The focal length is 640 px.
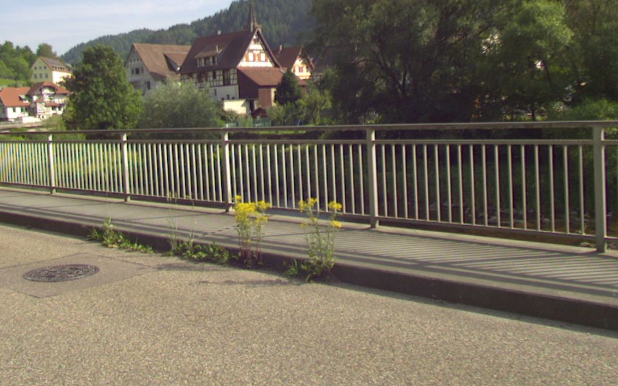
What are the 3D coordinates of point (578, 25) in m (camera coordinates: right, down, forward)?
(15.70, -9.60, 38.63)

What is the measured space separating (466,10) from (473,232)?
42090 millimetres

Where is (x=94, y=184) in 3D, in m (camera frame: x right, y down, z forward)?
(-3.81, -0.14, 11.08)

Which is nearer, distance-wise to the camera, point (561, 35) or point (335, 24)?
point (561, 35)

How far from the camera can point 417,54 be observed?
1720 inches

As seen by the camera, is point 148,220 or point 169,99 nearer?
point 148,220

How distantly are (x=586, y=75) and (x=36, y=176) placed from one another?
36.7 m

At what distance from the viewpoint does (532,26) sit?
36.2 meters

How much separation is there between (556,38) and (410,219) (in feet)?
106

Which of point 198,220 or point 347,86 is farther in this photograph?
point 347,86

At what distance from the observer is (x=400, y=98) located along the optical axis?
5128 centimetres

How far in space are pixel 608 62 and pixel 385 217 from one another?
110 feet

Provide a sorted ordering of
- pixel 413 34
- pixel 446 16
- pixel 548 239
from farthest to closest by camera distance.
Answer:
pixel 446 16
pixel 413 34
pixel 548 239

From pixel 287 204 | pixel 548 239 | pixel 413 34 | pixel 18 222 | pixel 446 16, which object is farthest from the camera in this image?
pixel 446 16

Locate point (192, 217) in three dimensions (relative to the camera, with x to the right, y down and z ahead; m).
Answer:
(-1.63, 0.33, 8.85)

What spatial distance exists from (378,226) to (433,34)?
37862 millimetres

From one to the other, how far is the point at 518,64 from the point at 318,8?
18013 millimetres

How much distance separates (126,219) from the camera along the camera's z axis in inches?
347

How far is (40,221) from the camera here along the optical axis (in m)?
9.36

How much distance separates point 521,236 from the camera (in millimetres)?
6889

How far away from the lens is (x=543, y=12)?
36859 mm

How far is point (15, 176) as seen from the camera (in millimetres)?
12661

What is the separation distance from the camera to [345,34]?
4756 centimetres
